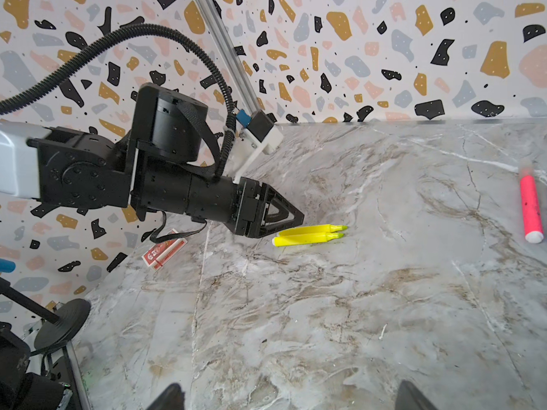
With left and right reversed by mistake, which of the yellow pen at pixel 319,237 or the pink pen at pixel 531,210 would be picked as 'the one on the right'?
the yellow pen

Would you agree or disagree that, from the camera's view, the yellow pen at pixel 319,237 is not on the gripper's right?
disagree

